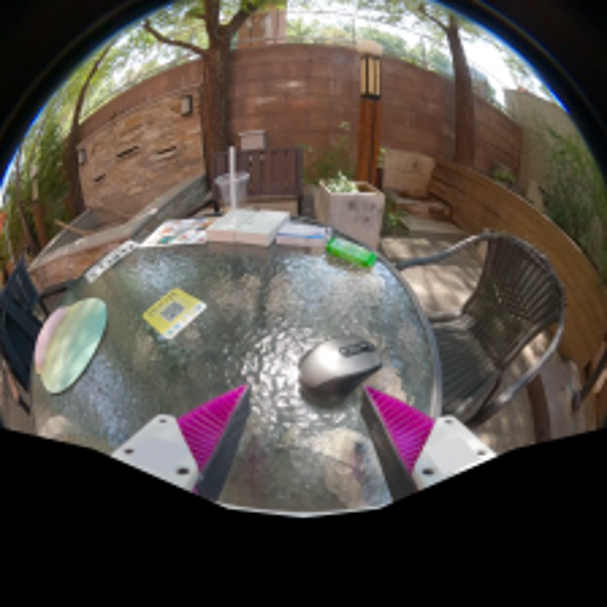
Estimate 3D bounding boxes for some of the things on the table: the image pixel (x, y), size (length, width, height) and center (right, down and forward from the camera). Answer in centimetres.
silver computer mouse: [334, 369]; [8.4, 4.9, 3.6]; [3.9, 6.9, 23.7] cm

